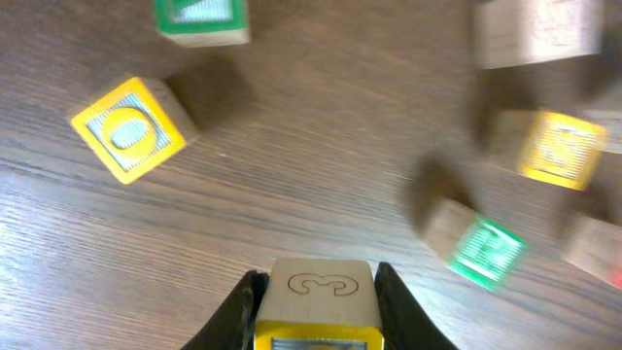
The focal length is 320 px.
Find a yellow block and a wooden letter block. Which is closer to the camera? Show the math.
Yellow block: at (567, 141), depth ~ 14.1 cm
Wooden letter block: at (318, 314), depth ~ 7.4 cm
Comparison: 7.4 < 14.1
Answer: wooden letter block
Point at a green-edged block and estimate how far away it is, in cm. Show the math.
Location: (489, 251)
Endpoints: (471, 279), (502, 228)
Apparent span = sqrt((502 - 471)**2 + (279 - 228)**2) = 60 px
Real span ~ 2.9 cm
Distance from the camera = focal length * real span / apparent span = 320 * 2.9 / 60 = 15.5 cm
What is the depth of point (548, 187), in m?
0.180
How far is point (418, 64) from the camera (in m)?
0.154
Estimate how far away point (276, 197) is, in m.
0.160
